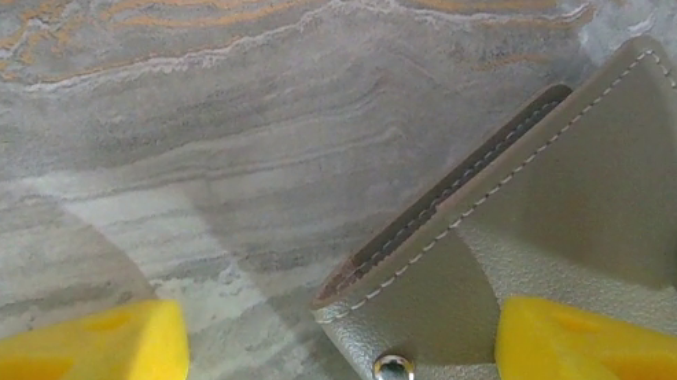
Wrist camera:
Out of the metal snap at (394, 371) and the grey-tan card holder at (580, 209), which is closer to the end effector?
Answer: That's the metal snap.
